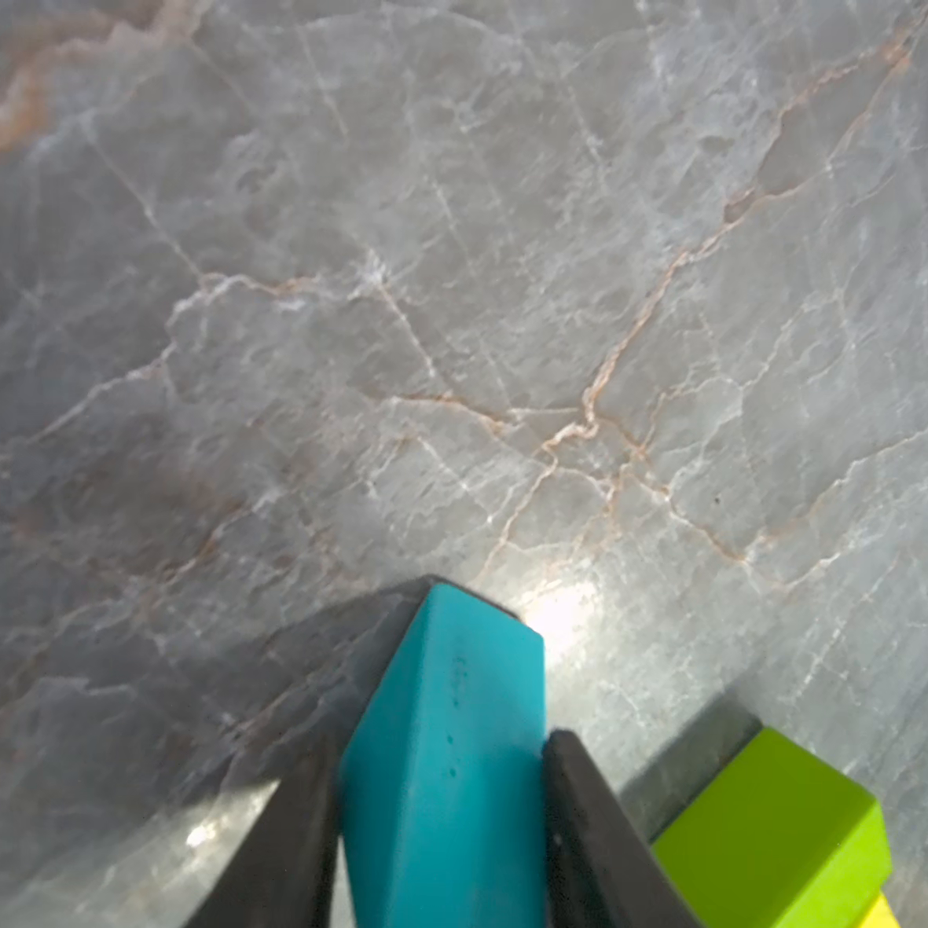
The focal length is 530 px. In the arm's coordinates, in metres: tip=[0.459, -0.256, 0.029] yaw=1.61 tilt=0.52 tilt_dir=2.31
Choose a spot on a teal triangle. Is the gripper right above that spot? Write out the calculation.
Teal triangle: at (442, 801)
Where the gripper would land: (427, 764)
Offset right in the picture ~ -0.005 m (measured parallel to the ground, though from here the point appears right of the landing spot)
Offset up in the picture ~ 0.006 m (measured parallel to the ground, though from here the point appears below the landing spot)
Picture right, in the arm's axes = (cos(yaw), sin(yaw)) = (cos(1.61), sin(1.61)) = (-0.039, 0.999)
Picture up, in the arm's axes = (-sin(yaw), cos(yaw)) = (-0.999, -0.039)
Move = offset right * picture right + offset up * picture up = -0.005 * (-0.039, 0.999) + 0.006 * (-0.999, -0.039) = (-0.006, -0.005) m
Goal = tip + move = (0.459, -0.256) + (-0.006, -0.005) = (0.453, -0.261) m
Length of the move = sqrt((-0.006)**2 + (-0.005)**2) = 0.008 m
Lined up (within 0.02 m)? 0.008 < 0.02, so yes
